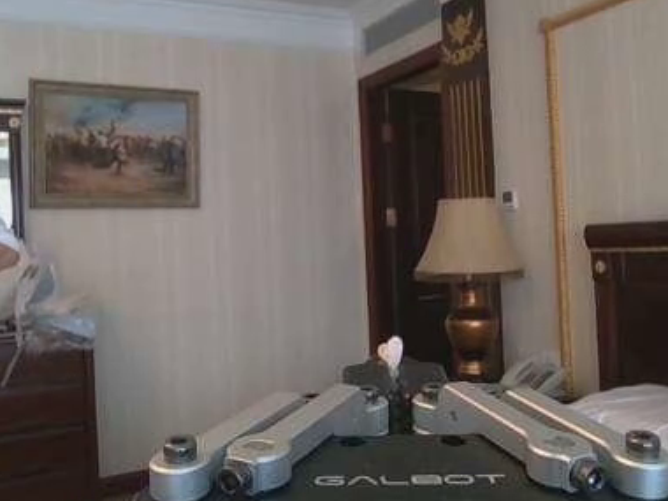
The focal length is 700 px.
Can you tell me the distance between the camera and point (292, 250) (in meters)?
3.82

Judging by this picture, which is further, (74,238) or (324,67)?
(324,67)

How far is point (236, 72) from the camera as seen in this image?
3.67 meters

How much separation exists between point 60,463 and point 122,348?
68.6cm

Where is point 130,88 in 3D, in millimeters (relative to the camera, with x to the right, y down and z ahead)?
(-1008, -804, 3424)

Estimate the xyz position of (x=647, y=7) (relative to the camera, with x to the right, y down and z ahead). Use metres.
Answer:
(1.036, -0.801, 2.215)

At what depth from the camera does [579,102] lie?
2.50 meters

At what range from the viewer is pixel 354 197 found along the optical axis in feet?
13.06

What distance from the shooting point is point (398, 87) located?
12.563 ft

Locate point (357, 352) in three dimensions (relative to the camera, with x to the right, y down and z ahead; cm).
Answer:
(13.7, 58.2, 400.4)

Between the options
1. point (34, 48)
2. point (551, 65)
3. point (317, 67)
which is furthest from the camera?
point (317, 67)

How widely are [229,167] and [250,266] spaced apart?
533 mm

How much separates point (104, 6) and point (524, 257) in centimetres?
233.9

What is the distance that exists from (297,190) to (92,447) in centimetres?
167.0

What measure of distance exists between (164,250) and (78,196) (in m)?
0.49

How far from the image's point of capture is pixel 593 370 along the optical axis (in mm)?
2506

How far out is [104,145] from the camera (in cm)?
336.8

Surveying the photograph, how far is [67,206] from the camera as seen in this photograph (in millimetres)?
3298

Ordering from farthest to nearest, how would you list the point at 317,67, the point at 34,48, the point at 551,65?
the point at 317,67 > the point at 34,48 > the point at 551,65

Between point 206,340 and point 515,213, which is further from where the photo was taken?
point 206,340

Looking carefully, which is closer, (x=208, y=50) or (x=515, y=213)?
(x=515, y=213)

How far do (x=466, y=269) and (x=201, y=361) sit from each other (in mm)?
1617

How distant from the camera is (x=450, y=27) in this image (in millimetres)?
3101
